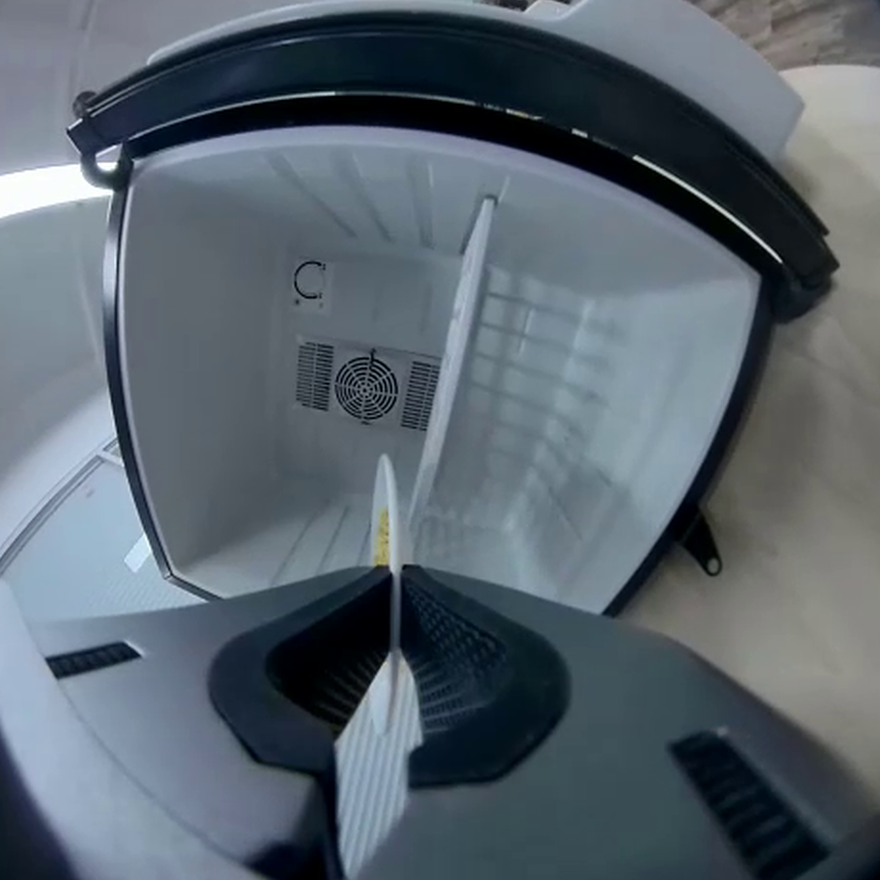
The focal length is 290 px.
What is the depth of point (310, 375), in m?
0.368
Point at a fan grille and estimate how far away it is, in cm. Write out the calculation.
Location: (368, 389)
Edges: (342, 364), (390, 412)
Span in pixels = √((390 - 342)² + (412 - 364)²) = 68 px
Real span ≈ 8.4 cm
Distance from the camera = focal length × real span / span in pixels = 290 × 8.4 / 68 = 35.8 cm
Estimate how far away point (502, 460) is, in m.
0.380
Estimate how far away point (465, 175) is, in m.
0.121
